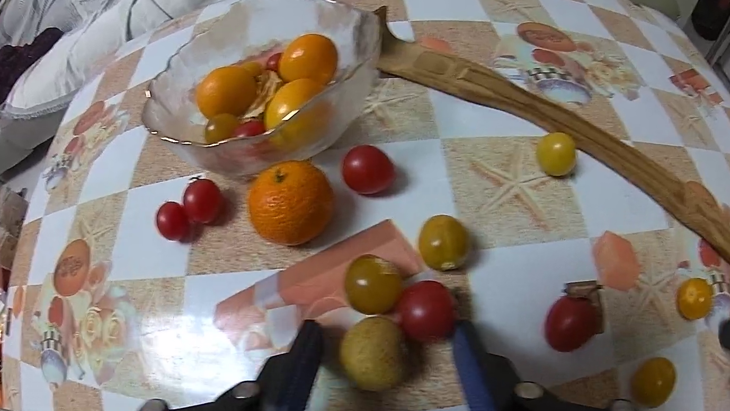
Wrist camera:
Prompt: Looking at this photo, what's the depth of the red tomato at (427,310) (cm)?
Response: The red tomato at (427,310) sits 11.1 cm from the camera.

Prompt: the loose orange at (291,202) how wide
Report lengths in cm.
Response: The loose orange at (291,202) is roughly 3.6 cm across.

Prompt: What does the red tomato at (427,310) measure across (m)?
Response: The real-world width of the red tomato at (427,310) is close to 0.022 m.

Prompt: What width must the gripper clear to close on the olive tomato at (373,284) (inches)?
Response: The breadth of the olive tomato at (373,284) is about 0.9 in.

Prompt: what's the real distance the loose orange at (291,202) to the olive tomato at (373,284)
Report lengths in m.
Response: The 3D distance between the loose orange at (291,202) and the olive tomato at (373,284) comes to 0.044 m.

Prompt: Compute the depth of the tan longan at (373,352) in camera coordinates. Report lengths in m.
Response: The distance between the lens and the tan longan at (373,352) is 0.104 m.

